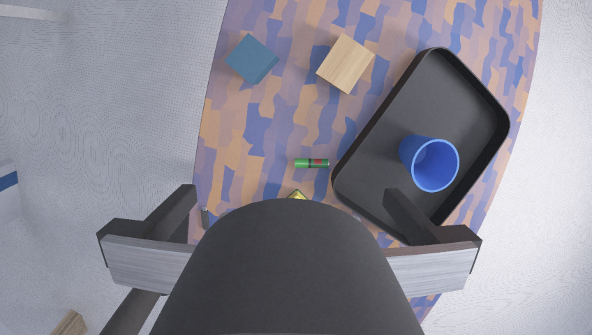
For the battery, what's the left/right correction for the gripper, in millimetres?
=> Roughly 30 millimeters to the right.
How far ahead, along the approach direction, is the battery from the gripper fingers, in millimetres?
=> The battery: 249 millimeters.
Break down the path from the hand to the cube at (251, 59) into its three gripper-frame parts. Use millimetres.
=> The move is 50 millimeters to the left, 98 millimeters up and 215 millimeters forward.
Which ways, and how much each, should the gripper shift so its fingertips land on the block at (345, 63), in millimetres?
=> Estimate: 71 millimeters to the right, 94 millimeters up and 225 millimeters forward.
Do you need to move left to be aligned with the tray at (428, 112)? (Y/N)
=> N.
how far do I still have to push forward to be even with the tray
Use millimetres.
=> 248 millimeters ahead.
